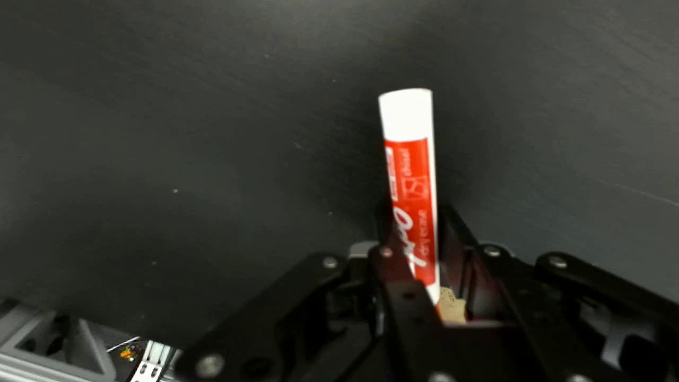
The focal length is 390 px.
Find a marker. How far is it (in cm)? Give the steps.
Position in the image: (411, 175)
Endpoints: (391, 198), (436, 196)
Size in the image = √((436 - 391)² + (198 - 196)²) = 45 px
Actual size ≈ 1.7 cm
Depth = focal length × actual size / size in the image = 390 × 1.7 / 45 = 14.7 cm
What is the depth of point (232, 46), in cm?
14.6
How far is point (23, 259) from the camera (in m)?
0.175
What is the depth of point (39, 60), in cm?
14.5
